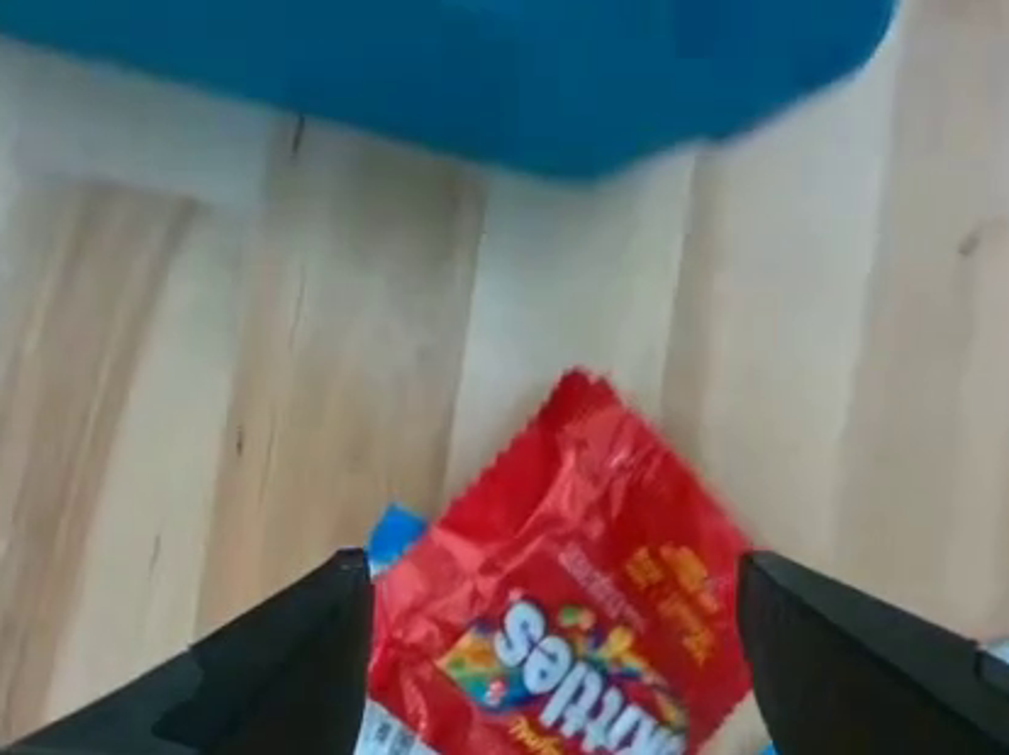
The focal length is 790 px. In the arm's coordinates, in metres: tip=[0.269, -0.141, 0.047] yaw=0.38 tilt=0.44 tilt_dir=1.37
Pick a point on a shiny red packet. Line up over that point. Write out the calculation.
Shiny red packet: at (569, 619)
Going straight down, the gripper lands at: (498, 554)
Error right in the image: about 0.013 m
Error up in the image: about -0.013 m
Image right, in the arm's axes = (cos(yaw), sin(yaw)) = (cos(0.38), sin(0.38)) = (0.929, 0.371)
Image up, in the arm's axes = (-sin(yaw), cos(yaw)) = (-0.371, 0.929)
Move = error right * image right + error up * image up = 0.013 * (0.929, 0.371) + (-0.013) * (-0.371, 0.929) = (0.017, -0.007) m
New position = tip + move = (0.269, -0.141) + (0.017, -0.007) = (0.286, -0.148) m
Length of the move = sqrt(0.017^2 + (-0.007)^2) = 0.018 m
Already lined up (within 0.02 m)? 0.018 < 0.02, so yes
